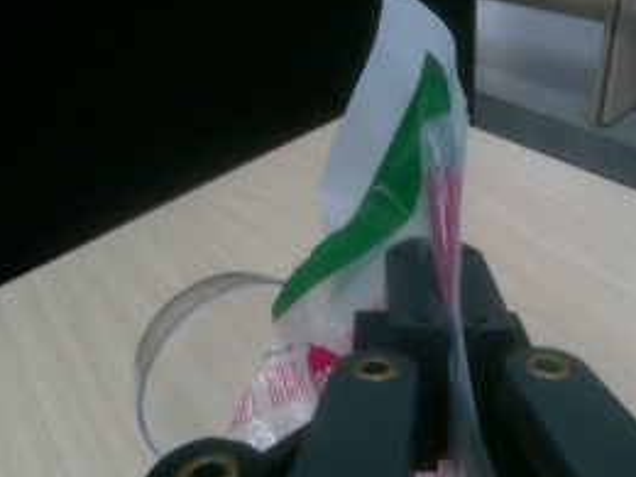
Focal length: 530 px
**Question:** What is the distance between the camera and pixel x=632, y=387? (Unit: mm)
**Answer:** It's roughly 311 millimeters from the lens.

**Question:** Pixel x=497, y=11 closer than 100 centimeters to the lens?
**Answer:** no

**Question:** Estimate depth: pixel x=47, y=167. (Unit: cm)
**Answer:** 85.3 centimeters, roughly.

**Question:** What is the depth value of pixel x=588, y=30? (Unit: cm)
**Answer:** Looks like 201.4 centimeters.

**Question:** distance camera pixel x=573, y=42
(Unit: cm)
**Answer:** I'd say 197.5 centimeters.

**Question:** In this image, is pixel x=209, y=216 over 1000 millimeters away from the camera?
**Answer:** no

